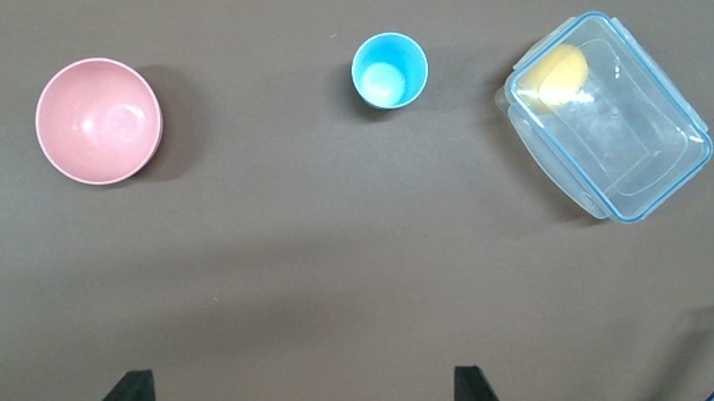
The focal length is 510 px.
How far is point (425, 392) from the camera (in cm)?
59.9
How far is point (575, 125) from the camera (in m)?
0.540
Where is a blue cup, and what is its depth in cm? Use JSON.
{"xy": [391, 63], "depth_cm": 58.3}
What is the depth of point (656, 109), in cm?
54.1
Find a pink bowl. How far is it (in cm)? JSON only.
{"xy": [99, 115], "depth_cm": 57.5}
